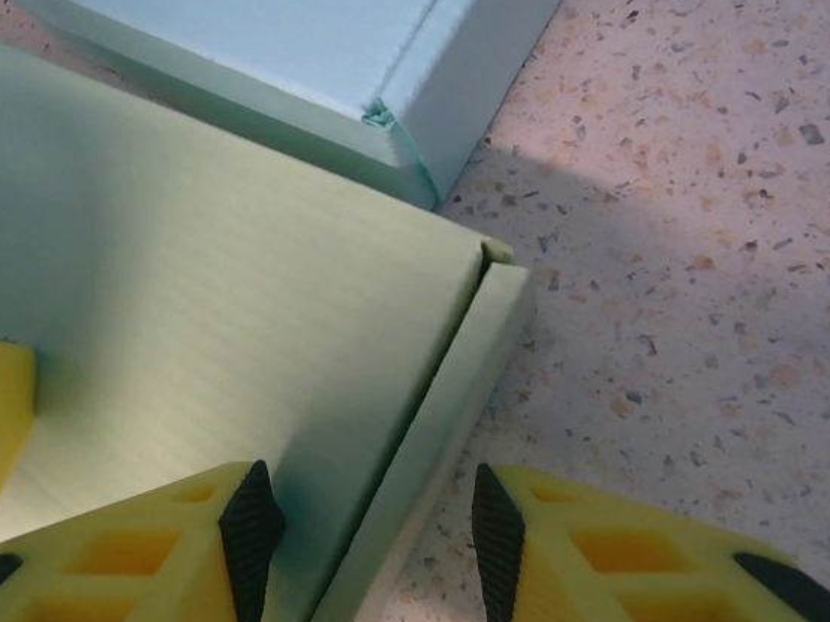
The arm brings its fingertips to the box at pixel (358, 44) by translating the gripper 0.002m left, 0.063m up and 0.043m forward.
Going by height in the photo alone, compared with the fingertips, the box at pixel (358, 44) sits higher.
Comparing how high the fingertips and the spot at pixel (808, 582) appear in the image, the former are higher.
